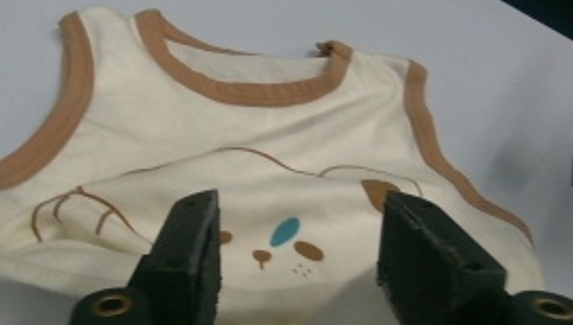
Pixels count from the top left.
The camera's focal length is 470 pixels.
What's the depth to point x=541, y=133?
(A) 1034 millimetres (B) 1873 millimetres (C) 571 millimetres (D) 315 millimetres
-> (D)
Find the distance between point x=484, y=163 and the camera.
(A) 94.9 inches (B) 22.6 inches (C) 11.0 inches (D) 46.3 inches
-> (C)
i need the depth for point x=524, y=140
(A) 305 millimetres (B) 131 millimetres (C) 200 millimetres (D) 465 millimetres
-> (A)
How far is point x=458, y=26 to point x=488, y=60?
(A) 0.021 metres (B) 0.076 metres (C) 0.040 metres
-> (C)
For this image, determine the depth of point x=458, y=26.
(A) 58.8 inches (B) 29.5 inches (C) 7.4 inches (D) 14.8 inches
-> (D)
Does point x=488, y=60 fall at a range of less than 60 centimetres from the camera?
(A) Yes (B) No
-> (A)
